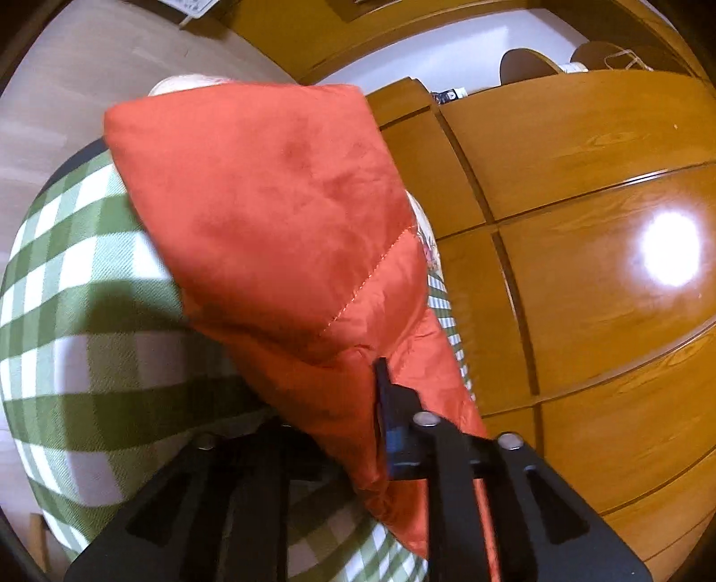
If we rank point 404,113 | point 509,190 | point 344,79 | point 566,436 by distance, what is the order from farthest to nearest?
point 344,79, point 404,113, point 509,190, point 566,436

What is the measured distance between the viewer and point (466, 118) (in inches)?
23.53

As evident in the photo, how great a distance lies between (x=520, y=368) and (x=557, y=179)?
0.44 m

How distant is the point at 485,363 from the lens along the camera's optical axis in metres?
0.54

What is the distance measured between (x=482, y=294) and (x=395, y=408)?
0.53 metres

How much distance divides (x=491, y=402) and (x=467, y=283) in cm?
27.0

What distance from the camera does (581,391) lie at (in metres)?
0.42

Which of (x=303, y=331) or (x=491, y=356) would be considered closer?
(x=303, y=331)

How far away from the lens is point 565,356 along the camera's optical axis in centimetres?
45.4

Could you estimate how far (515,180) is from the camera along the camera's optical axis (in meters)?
0.53

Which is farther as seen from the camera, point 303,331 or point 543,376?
point 543,376

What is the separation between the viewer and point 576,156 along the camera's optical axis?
17.47 inches

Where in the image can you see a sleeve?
(278, 215)

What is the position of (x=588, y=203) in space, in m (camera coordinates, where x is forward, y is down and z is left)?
(0.435, -0.216, -0.510)

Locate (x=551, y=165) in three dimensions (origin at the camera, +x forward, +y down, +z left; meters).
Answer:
(0.481, -0.319, -0.452)

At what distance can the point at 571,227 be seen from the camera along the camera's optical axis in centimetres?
45.9

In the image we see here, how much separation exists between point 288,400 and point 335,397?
0.02 metres

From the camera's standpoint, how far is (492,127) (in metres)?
0.56
